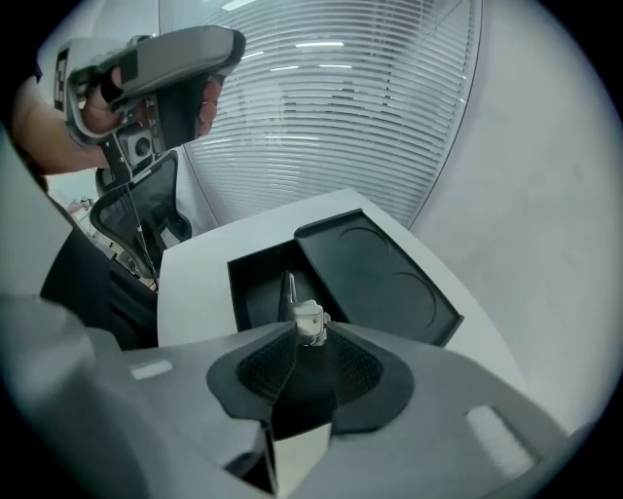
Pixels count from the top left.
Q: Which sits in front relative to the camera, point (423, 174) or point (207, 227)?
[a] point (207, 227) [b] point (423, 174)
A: b
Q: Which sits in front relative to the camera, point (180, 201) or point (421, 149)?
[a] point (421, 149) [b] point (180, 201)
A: a
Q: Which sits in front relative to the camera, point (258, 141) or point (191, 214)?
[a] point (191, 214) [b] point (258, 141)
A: b
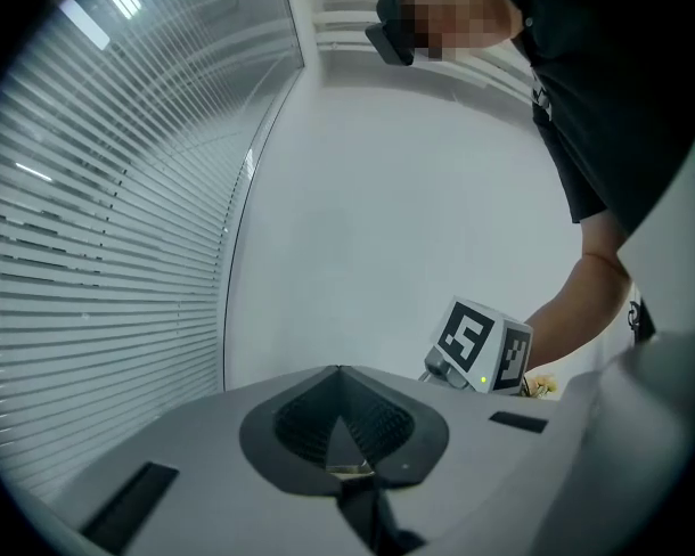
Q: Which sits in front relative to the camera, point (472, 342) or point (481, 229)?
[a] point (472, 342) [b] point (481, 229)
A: a
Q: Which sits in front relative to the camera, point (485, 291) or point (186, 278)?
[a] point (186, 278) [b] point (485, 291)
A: a
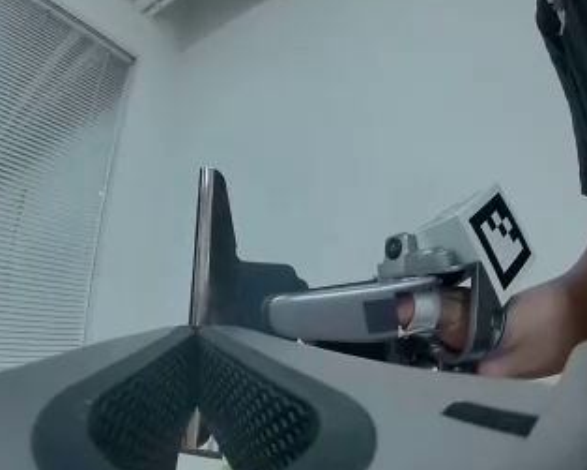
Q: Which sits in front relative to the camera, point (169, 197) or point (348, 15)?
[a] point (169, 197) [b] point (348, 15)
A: b
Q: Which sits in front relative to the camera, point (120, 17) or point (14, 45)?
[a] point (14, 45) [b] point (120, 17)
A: a
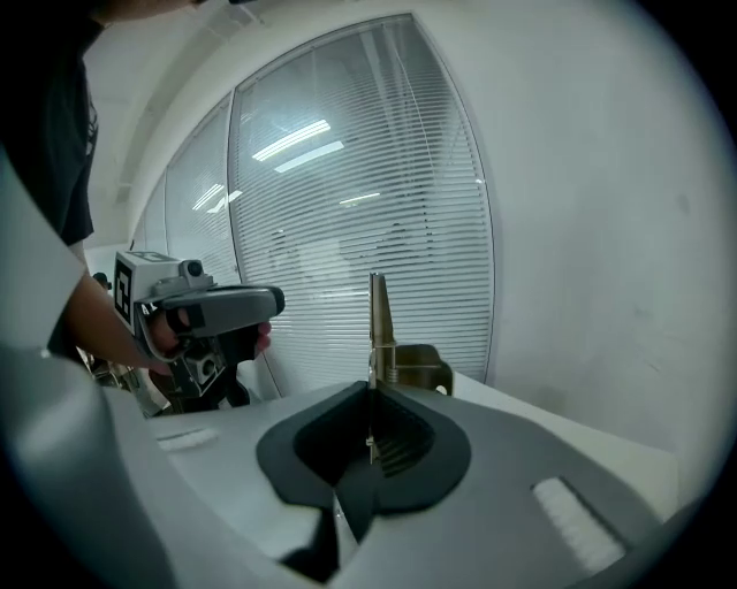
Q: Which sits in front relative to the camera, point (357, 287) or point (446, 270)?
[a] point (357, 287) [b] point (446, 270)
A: b
